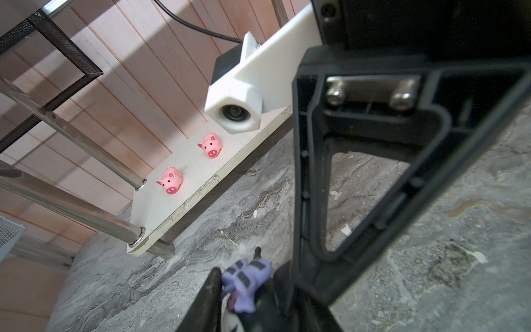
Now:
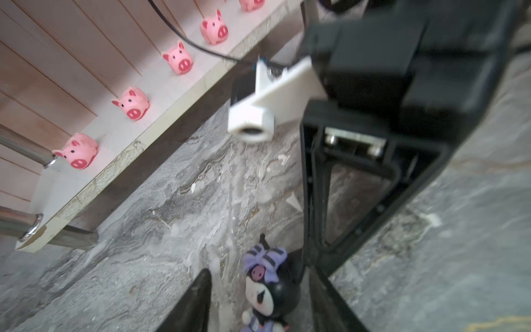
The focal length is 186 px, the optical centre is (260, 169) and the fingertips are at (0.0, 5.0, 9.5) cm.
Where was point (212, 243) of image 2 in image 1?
[277, 262]
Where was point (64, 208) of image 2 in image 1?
[162, 224]
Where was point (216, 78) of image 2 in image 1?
[276, 126]
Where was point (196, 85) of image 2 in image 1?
[261, 132]
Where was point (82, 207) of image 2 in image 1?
[172, 224]
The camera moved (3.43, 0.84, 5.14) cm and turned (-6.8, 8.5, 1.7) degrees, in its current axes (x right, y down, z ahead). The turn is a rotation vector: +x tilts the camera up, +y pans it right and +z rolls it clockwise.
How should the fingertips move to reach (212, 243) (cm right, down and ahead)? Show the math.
In image 1: (277, 262)
Lens distortion: small
Corrected for the turn = (277, 262) rotated by (6.8, -8.5, -1.7) degrees = (251, 235)
Parallax in x = 251 - 212 = 39 px
Pixels from centre = 251 - 260 = -9 px
Depth = (focal length * move right - pixels from centre * move ahead) / parallax = (186 * 3.43 - (-9) * 5.14) / 39 = (637.98 - (-46.26)) / 39 = 684.24 / 39 = 17.5 cm
Right of the camera ≈ -4.5 cm
Down from the camera ≈ 6.5 cm
From the fingertips = (right, down, depth) - fingertips = (-4.5, 6.5, 17.5) - (0.0, 5.0, 9.5) = (-4.5, 1.5, 8.0) cm
Between the fingers? no
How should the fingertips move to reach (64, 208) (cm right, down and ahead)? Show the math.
In image 1: (162, 224)
Lens distortion: small
Corrected for the turn = (162, 224) rotated by (6.8, -8.5, -1.7) degrees = (129, 208)
Parallax in x = 129 - 64 = 65 px
Pixels from centre = 129 - 260 = -131 px
Depth = (focal length * move right - pixels from centre * move ahead) / parallax = (186 * 3.43 - (-131) * 5.14) / 65 = (637.98 - (-673.34)) / 65 = 1311.32 / 65 = 20.2 cm
Right of the camera ≈ -21.4 cm
Down from the camera ≈ 3.9 cm
From the fingertips = (right, down, depth) - fingertips = (-21.4, 3.9, 20.2) - (0.0, 5.0, 9.5) = (-21.4, -1.1, 10.7) cm
Between the fingers? no
